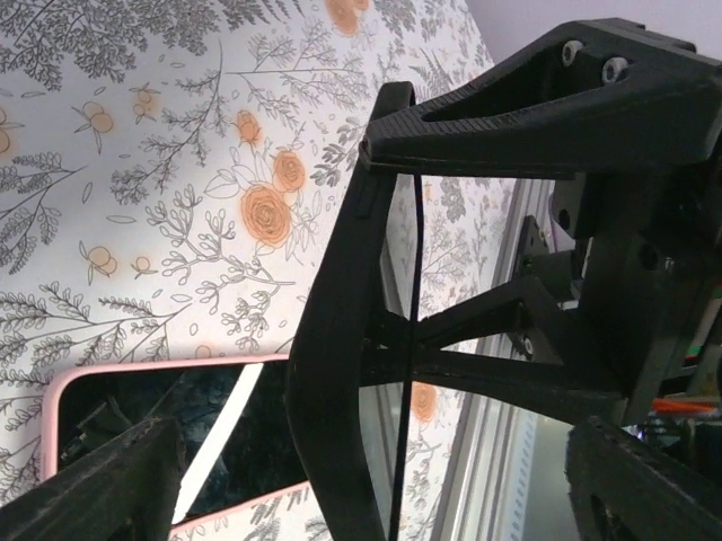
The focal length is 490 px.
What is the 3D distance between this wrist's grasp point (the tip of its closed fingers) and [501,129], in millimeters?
76

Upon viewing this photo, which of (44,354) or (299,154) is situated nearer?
(44,354)

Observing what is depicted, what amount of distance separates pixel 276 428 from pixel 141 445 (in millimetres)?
203

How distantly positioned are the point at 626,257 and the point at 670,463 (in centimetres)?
10.2

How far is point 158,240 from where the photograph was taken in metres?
0.245

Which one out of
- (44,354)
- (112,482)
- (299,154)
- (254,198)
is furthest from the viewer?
(299,154)

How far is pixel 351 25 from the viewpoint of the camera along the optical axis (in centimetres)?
41.6

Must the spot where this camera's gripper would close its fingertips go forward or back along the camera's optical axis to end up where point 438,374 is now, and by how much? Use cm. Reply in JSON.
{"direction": "forward", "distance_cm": 7.1}

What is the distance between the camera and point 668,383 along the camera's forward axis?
0.154m

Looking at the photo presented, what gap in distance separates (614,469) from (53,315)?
21.2 centimetres

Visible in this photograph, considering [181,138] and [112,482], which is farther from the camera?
[181,138]

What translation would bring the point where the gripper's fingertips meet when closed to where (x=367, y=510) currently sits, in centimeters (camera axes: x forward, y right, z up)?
(0.7, -0.1, -1.6)

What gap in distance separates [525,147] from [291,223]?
22.4 cm

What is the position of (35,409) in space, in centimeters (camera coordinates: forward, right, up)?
(19.2, -12.9, -5.5)

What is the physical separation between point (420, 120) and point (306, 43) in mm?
278

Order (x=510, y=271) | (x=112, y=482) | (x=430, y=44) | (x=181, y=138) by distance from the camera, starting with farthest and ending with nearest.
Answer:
1. (x=510, y=271)
2. (x=430, y=44)
3. (x=181, y=138)
4. (x=112, y=482)

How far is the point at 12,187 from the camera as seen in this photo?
19.9cm

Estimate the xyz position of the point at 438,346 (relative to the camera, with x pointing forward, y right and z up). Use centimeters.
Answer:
(18.5, 2.9, -2.9)

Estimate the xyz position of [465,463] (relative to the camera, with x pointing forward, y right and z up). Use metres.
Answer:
(0.436, 0.094, -0.173)

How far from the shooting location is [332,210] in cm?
35.5

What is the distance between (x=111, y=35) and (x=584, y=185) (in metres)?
0.234

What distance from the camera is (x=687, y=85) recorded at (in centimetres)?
10.0

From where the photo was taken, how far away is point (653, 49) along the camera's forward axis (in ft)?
0.369

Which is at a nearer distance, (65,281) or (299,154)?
(65,281)

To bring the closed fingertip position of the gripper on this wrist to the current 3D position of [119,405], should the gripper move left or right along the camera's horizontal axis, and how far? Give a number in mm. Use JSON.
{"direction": "left", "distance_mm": 105}

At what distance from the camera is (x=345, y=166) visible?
0.377m

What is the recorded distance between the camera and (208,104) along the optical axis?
28.4 centimetres
